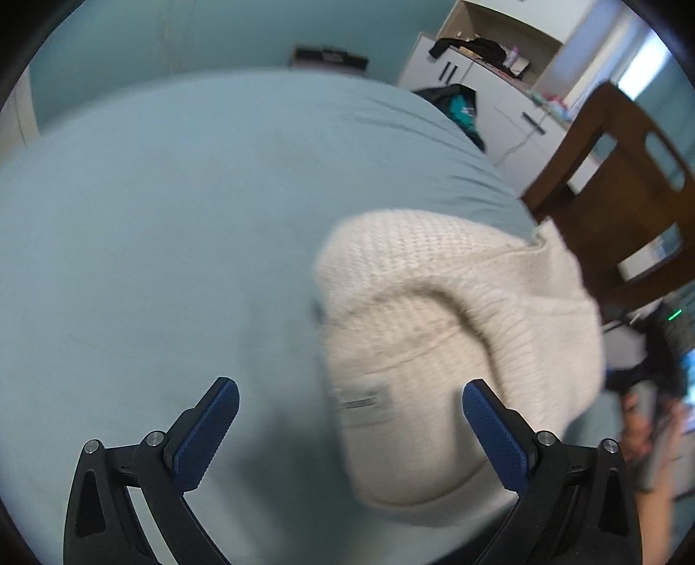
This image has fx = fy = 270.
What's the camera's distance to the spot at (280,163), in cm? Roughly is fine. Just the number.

23

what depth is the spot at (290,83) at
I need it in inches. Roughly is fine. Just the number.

13

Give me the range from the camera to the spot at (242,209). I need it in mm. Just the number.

191

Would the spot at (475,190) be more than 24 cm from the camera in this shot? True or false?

True.

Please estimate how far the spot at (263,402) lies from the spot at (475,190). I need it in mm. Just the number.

365

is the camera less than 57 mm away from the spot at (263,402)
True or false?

False.

